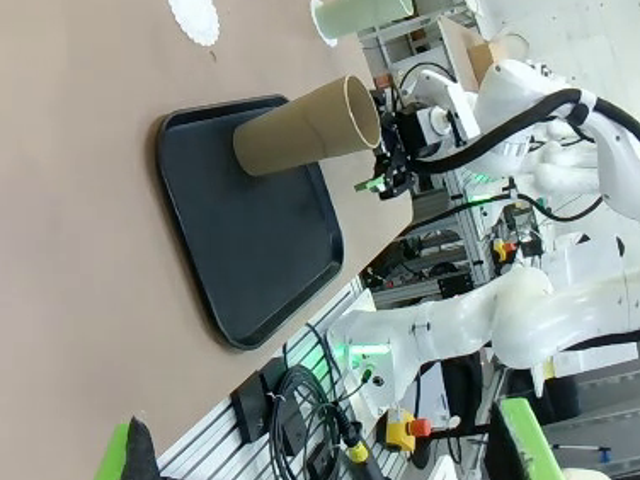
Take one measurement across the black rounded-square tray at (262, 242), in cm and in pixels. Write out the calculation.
Physical size: about 26.5 cm
Opposite edges: (214, 106), (290, 316)
Size in the image = sqrt((290 - 214)^2 + (316 - 106)^2) = 223 px
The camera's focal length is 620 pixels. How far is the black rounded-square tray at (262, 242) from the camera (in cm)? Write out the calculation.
Depth = focal length * physical size / size in the image = 620 * 26.5 / 223 = 73.7 cm
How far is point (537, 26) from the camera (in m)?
4.517
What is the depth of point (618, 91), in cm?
435.5
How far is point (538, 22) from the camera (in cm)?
450.0
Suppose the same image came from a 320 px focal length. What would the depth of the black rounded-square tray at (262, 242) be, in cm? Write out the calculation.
Depth = focal length * physical size / size in the image = 320 * 26.5 / 223 = 38.0 cm
